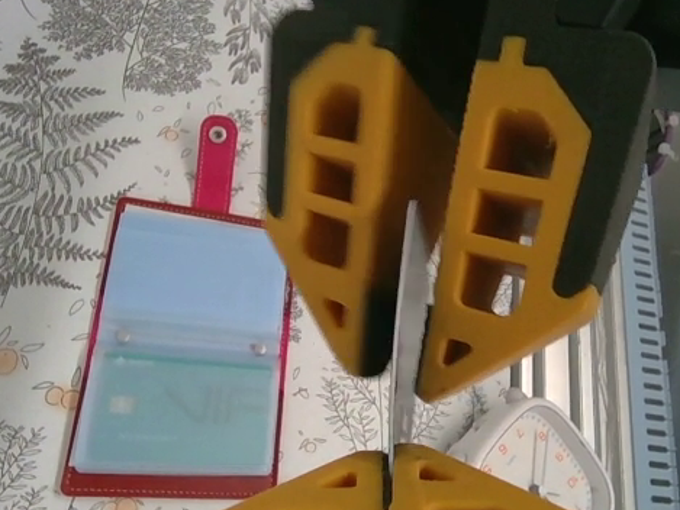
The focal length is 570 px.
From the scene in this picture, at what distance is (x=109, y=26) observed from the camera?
14.66 inches

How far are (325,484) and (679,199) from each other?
1.644 feet

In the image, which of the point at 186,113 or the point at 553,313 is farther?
the point at 186,113

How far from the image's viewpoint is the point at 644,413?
39.0 cm

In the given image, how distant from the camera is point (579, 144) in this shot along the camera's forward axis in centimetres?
8.2

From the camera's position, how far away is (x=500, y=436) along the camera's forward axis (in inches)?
12.76

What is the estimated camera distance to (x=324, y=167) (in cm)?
11.0

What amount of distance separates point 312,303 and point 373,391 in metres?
0.241

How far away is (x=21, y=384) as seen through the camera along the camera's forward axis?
0.293 m

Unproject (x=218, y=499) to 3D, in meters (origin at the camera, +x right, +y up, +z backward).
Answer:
(-0.063, -0.128, -0.299)

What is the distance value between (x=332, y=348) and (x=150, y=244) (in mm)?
238

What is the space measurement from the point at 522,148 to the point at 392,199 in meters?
0.025

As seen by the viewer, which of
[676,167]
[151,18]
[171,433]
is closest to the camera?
[171,433]

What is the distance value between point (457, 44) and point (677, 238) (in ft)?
1.408

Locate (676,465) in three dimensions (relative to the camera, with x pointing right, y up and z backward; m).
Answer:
(0.239, -0.150, -0.385)

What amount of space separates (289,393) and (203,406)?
49 millimetres

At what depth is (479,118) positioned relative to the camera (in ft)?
0.292

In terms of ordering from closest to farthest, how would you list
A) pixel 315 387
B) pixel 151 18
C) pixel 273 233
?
pixel 273 233, pixel 315 387, pixel 151 18

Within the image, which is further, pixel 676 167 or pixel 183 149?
pixel 676 167

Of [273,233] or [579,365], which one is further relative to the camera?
[579,365]

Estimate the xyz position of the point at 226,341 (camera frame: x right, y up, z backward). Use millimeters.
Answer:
(-62, -48, -321)

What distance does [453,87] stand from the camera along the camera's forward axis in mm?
121

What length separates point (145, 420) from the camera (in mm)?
294
